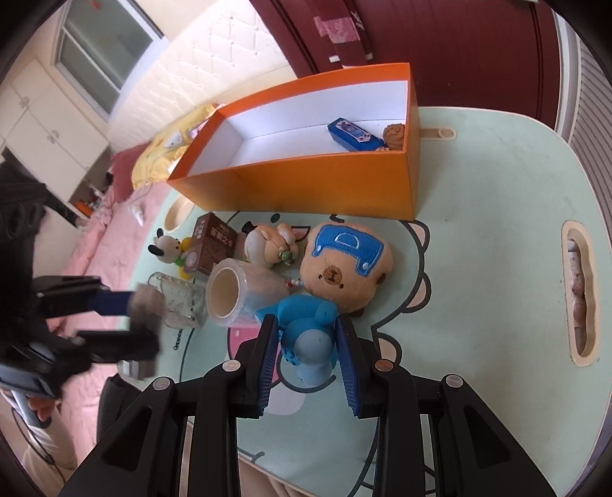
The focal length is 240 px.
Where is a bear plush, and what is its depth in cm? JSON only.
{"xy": [347, 261], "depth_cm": 12.8}
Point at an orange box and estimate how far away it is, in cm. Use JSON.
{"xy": [266, 152], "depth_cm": 26.0}
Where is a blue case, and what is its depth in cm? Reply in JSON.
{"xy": [347, 133], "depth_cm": 18.3}
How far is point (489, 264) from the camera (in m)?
0.118
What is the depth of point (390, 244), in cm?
15.5
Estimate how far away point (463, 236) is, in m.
0.134
